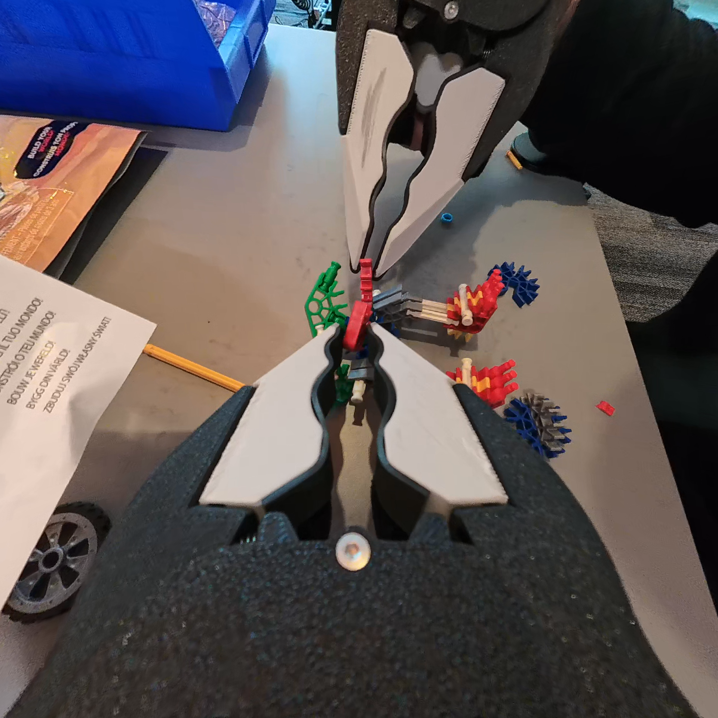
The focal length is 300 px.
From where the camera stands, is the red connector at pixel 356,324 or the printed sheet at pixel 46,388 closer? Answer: The printed sheet
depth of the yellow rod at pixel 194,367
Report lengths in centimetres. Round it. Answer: Roughly 18 centimeters
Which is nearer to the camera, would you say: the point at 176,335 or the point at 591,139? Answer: The point at 176,335
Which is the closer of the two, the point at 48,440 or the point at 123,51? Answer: The point at 48,440
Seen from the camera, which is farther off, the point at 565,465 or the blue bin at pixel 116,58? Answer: The blue bin at pixel 116,58
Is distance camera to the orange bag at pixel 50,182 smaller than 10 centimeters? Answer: Nope
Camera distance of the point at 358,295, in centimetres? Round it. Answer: Roughly 22 centimeters
